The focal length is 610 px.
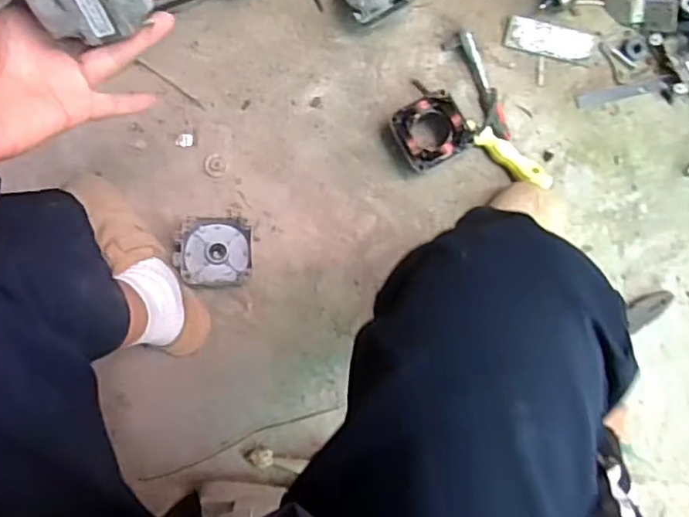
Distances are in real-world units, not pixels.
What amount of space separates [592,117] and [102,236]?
0.608 m

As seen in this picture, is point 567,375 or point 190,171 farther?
point 190,171

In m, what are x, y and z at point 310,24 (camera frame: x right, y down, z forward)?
(-0.042, -0.301, 0.753)

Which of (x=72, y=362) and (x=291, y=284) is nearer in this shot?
(x=72, y=362)

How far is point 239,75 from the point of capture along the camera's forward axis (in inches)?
29.91

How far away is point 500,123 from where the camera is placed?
738mm

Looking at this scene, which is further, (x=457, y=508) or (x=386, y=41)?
(x=386, y=41)

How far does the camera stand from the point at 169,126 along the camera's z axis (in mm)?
765

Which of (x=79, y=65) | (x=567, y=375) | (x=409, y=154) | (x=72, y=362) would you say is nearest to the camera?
(x=567, y=375)

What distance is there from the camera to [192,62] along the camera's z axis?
0.755 m

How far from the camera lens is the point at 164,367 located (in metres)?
0.776

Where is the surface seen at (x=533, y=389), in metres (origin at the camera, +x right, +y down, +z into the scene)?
(0.090, 0.061, 0.296)

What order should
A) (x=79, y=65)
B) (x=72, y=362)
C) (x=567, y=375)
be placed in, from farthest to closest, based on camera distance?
(x=72, y=362) → (x=79, y=65) → (x=567, y=375)

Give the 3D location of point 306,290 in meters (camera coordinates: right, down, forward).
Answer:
(-0.046, 0.035, 0.770)

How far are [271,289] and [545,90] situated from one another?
42.4cm

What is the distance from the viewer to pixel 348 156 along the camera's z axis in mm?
762

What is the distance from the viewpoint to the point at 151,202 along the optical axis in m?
0.766

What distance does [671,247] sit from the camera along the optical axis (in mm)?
745

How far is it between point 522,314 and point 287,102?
0.542 m

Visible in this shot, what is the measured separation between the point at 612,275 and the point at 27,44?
667 millimetres

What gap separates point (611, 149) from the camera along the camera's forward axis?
741 millimetres

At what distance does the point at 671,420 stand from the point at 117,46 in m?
0.733

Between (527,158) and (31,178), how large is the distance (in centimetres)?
60.9
